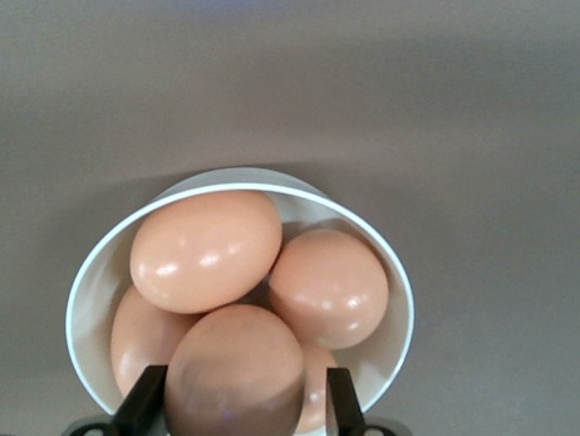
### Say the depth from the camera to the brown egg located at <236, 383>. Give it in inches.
Roughly 5.3 in from the viewpoint.

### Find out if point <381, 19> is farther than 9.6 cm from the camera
Yes

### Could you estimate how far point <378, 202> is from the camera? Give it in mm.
Estimated at 197 mm.

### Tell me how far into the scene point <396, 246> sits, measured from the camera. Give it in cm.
About 20.7 cm.

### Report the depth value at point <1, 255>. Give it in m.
Point <1, 255> sits about 0.192 m away.

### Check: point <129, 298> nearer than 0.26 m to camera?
Yes

